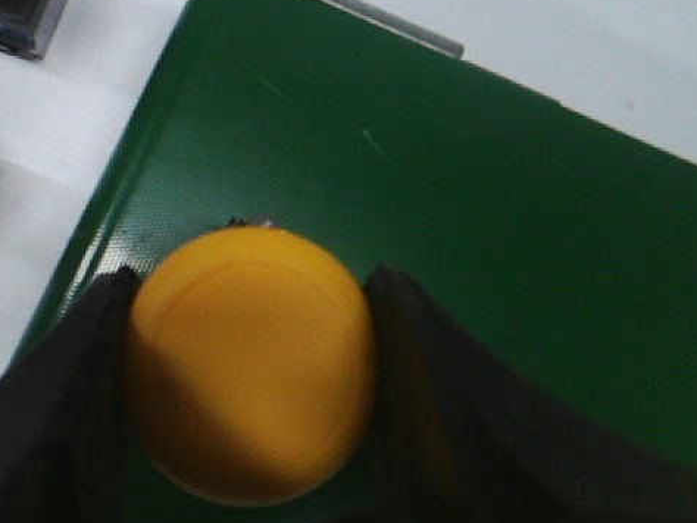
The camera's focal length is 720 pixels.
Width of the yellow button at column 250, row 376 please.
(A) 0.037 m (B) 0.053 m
A
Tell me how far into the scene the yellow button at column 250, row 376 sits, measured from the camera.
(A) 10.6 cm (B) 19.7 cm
A
